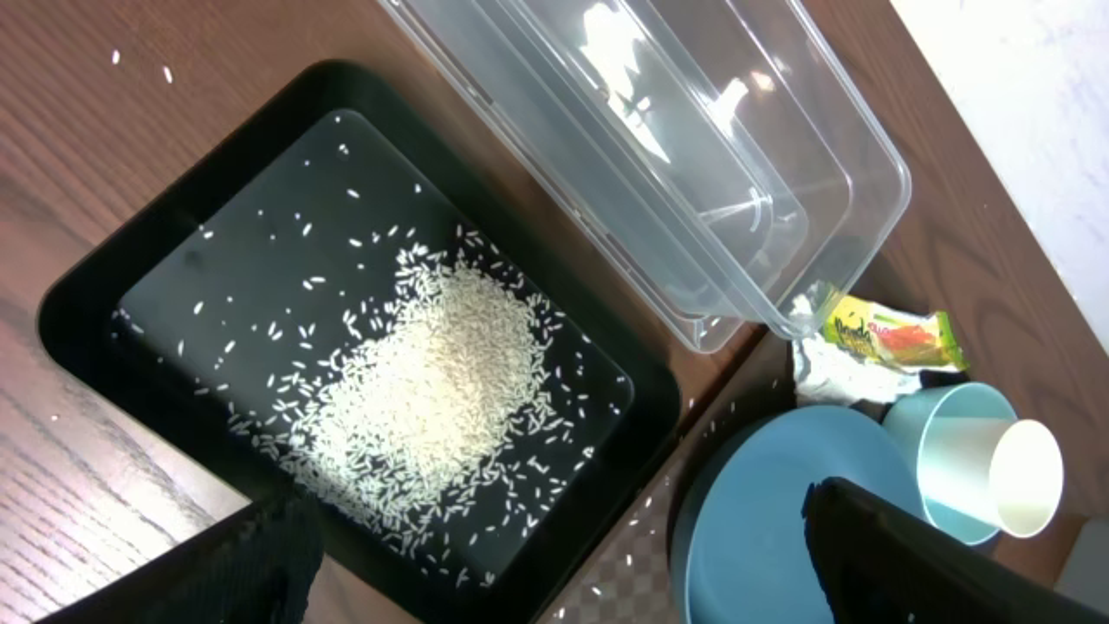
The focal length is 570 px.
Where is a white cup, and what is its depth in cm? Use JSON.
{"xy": [992, 460], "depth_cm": 36.2}
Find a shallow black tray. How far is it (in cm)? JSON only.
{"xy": [110, 357], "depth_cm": 26.1}
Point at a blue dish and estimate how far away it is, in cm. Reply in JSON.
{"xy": [740, 564], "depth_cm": 39.1}
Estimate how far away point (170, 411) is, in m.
0.268
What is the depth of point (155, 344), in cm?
26.9
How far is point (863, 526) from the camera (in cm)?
7.4
